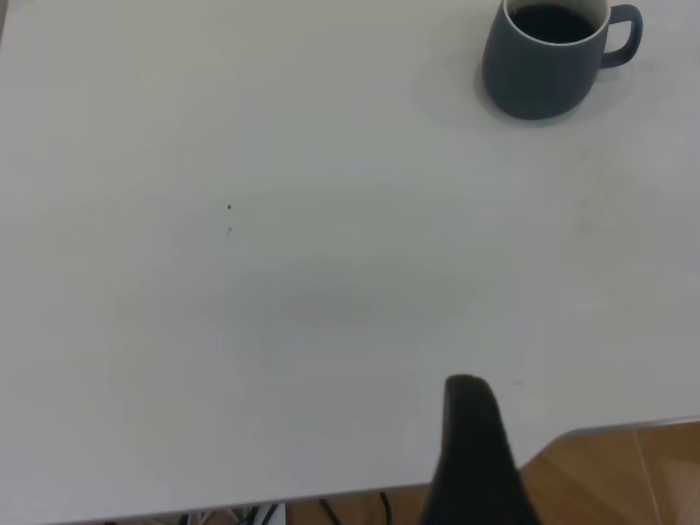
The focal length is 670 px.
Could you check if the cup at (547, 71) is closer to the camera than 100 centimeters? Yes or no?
yes
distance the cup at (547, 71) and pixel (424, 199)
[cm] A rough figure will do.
14 centimeters
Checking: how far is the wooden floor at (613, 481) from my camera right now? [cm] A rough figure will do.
133 centimeters
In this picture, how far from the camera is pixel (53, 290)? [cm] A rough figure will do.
55 centimeters
